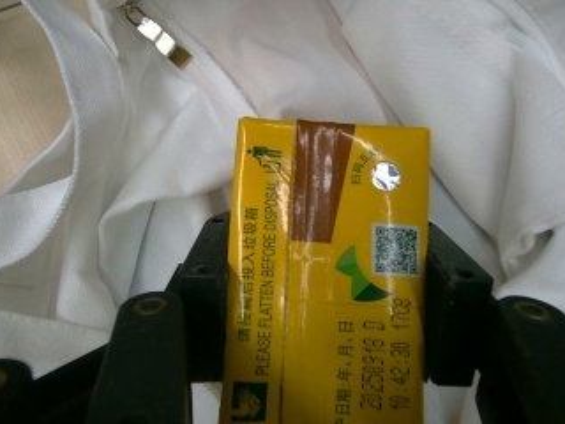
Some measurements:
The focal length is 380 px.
the surface at column 438, row 363 distance to camera	7.0 cm
depth at the surface at column 188, row 140	16.1 cm
the surface at column 242, row 101 depth estimate	16.4 cm
camera-to-flat white strap at column 18, row 219 distance	12.8 cm
the surface at column 295, row 92 depth (from camera)	17.0 cm
depth of the surface at column 509, row 128	16.8 cm
